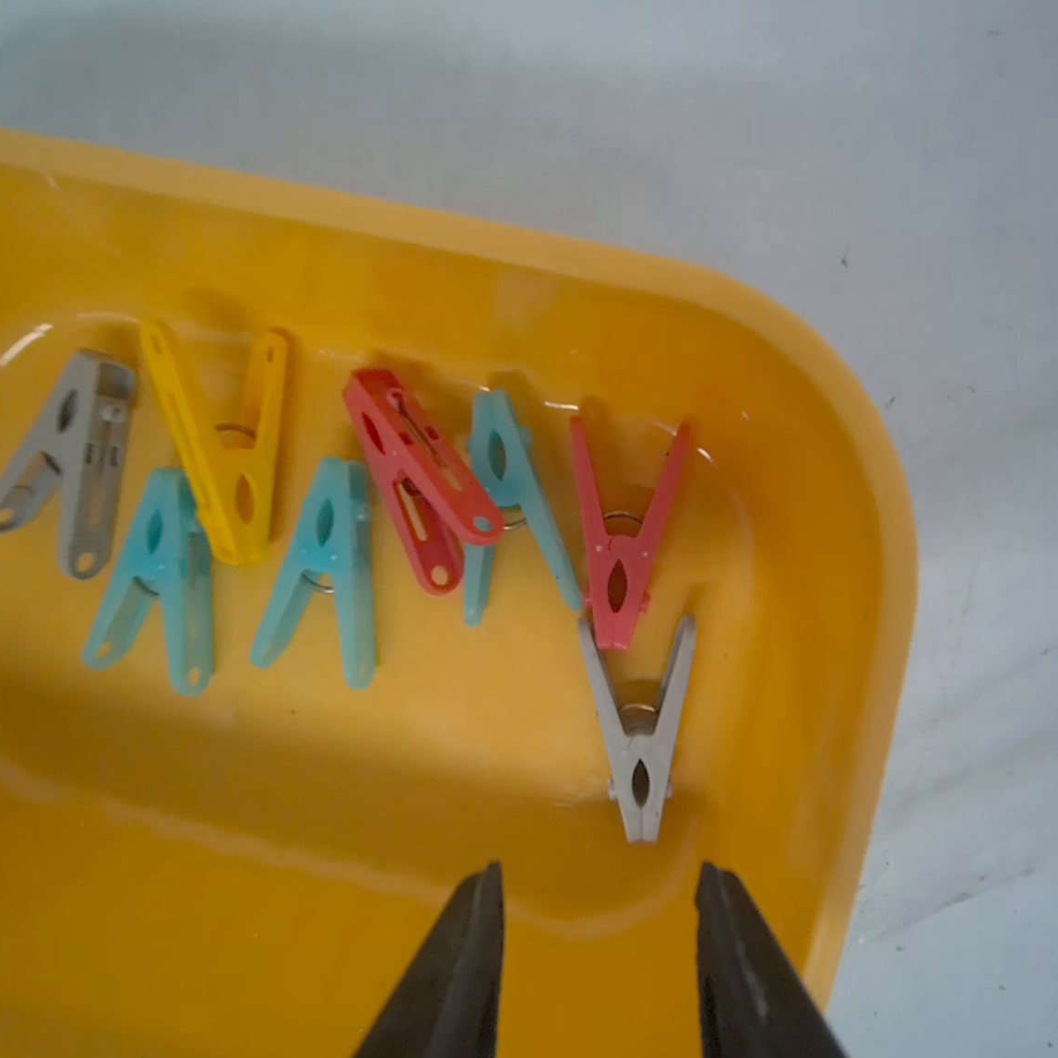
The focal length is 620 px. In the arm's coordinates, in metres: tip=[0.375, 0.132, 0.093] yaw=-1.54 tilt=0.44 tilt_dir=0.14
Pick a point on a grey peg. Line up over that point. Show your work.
Grey peg: at (636, 748)
Going straight down, the gripper lands at: (620, 755)
Gap right in the image ≈ 0.004 m
Gap up in the image ≈ 0.002 m
Image right, in the arm's axes = (cos(yaw), sin(yaw)) = (cos(-1.54), sin(-1.54)) = (0.031, -1.000)
Image up, in the arm's axes = (-sin(yaw), cos(yaw)) = (1.000, 0.031)
Move = gap right × image right + gap up × image up = 0.004 × (0.031, -1.000) + 0.002 × (1.000, 0.031) = (0.002, -0.004) m
Goal = tip + move = (0.375, 0.132) + (0.002, -0.004) = (0.377, 0.128) m
Distance to move = √(0.002² + (-0.004)²) = 0.004 m
Lined up already (within 0.02 m)? 0.004 < 0.02, so yes
